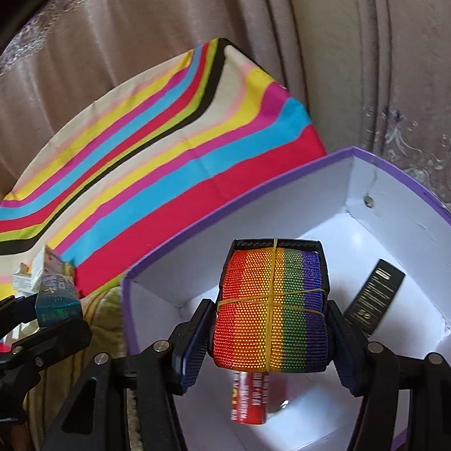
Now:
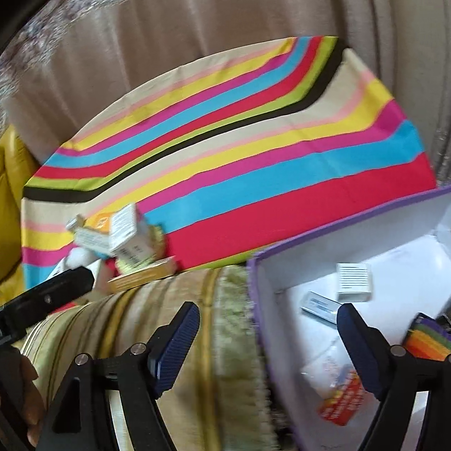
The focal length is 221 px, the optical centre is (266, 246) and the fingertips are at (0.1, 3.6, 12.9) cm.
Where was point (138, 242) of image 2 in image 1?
[49, 279]
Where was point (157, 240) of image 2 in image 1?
[67, 275]
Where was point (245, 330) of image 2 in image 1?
[117, 344]
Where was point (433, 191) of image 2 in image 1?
[318, 160]
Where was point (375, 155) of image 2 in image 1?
[255, 144]
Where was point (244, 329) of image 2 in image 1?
[116, 343]
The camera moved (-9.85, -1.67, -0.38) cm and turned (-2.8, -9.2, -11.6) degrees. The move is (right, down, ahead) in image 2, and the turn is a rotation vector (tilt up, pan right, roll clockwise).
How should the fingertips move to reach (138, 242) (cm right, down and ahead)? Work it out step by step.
Match in image 1: (49, 279)
Lens distortion: too large to triangulate
Depth by eye ≈ 21.0 cm
Right of the camera ≈ -13.8 cm
Down from the camera ≈ -0.4 cm
Offset = (right, down, depth) − fingertips = (-13.8, -0.4, 21.0) − (0.1, 3.6, 12.9) = (-13.9, -4.0, 8.1) cm
If I closed now, would that point be between the fingertips? no
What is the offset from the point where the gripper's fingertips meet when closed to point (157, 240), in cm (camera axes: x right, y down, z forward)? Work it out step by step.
Match in image 1: (67, 275)
Lens distortion: too large to triangulate
Depth by eye ≈ 24.5 cm
Right of the camera ≈ -13.2 cm
Down from the camera ≈ -0.7 cm
Offset = (right, down, depth) − fingertips = (-13.2, -0.7, 24.5) − (0.1, 3.6, 12.9) = (-13.3, -4.3, 11.6) cm
If I closed now, would that point be between the fingertips? no
